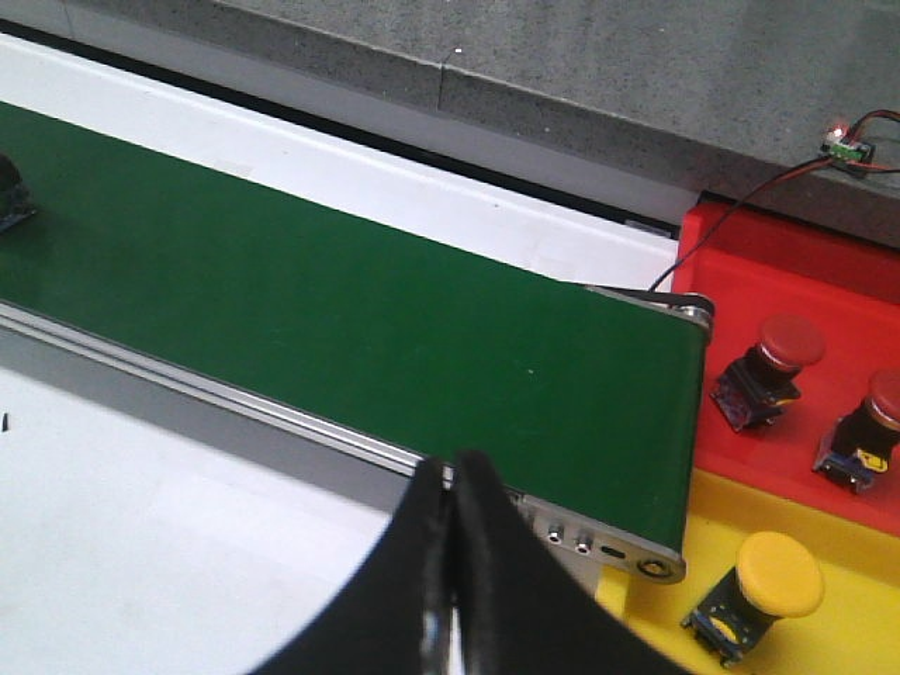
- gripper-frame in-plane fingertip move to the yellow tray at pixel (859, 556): Right by 9 inches and down by 7 inches.
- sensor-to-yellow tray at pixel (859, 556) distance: 15 inches.
